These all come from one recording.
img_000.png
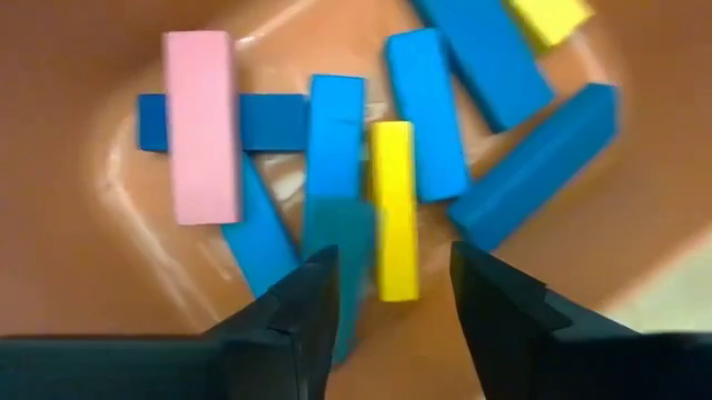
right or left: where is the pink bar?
Left
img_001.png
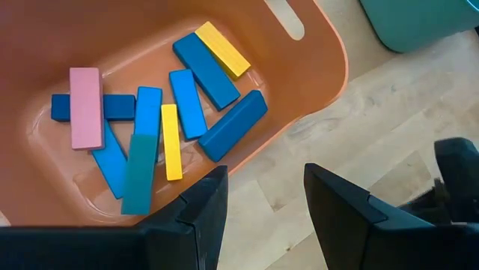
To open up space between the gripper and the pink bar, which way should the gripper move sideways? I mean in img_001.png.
Right
